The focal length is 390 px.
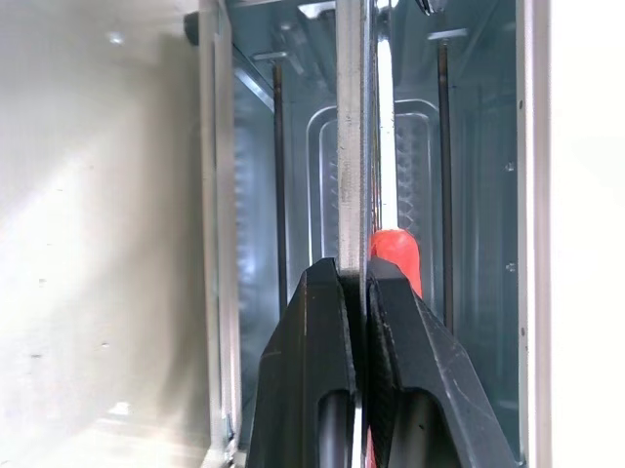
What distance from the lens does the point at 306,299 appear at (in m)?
0.069

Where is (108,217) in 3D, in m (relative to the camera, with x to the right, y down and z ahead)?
(-0.113, -0.009, 0.219)

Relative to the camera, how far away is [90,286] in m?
0.202

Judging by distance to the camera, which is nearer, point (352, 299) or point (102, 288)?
point (352, 299)

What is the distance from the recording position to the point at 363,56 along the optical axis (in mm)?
72

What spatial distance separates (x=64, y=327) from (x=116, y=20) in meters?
0.182

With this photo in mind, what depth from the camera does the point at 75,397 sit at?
187mm

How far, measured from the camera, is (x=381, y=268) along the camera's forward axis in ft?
0.250

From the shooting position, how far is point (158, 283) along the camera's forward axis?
25.3 cm

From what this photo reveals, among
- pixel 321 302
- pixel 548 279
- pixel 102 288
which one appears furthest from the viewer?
pixel 102 288

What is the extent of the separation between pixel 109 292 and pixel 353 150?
0.629ft

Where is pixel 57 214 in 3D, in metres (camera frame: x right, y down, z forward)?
(-0.122, -0.009, 0.185)

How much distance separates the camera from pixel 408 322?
6.5 centimetres

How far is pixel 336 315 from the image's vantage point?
0.216 ft

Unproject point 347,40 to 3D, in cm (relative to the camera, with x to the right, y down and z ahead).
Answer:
(0.7, -3.6, 7.2)

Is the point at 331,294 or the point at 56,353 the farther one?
the point at 56,353

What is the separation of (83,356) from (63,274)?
43 millimetres

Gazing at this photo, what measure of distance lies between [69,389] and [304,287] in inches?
6.78

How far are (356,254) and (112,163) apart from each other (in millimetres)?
200

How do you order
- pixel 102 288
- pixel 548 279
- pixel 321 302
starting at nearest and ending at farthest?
pixel 321 302
pixel 548 279
pixel 102 288

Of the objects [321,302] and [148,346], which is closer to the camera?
[321,302]

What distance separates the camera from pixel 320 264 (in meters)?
0.080

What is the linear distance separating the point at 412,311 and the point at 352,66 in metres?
0.046
